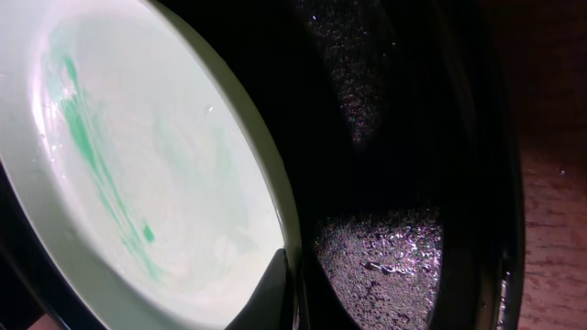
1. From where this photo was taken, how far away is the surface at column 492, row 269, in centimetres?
9.0 cm.
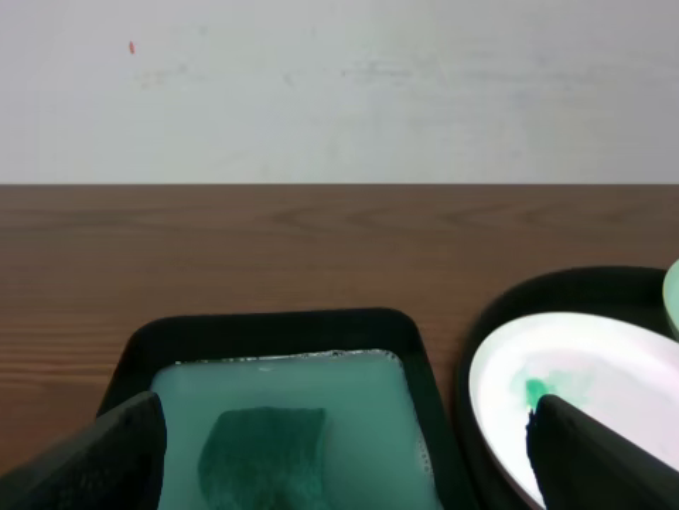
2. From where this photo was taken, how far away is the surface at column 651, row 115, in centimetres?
57.1 cm.
